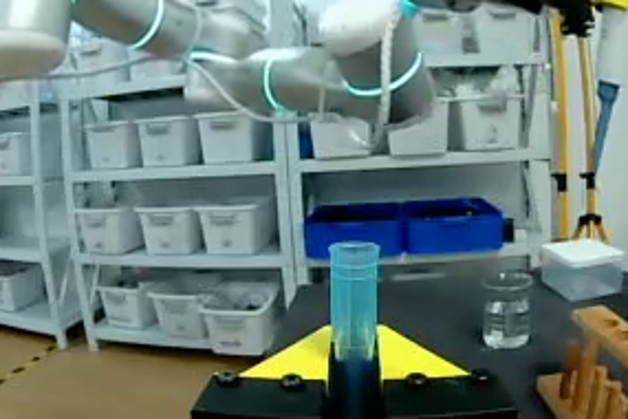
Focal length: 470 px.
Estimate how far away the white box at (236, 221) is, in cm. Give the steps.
True span ~ 25.2 cm
Edges: (233, 200), (241, 255)
Span in the image = sqrt((241 - 233)**2 + (255 - 200)**2) = 56 px
Depth = focal length * true span / span in the image = 470 * 25.2 / 56 = 211.5 cm
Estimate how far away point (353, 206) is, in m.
2.41
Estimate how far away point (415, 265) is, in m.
2.21
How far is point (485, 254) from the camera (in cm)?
192.7
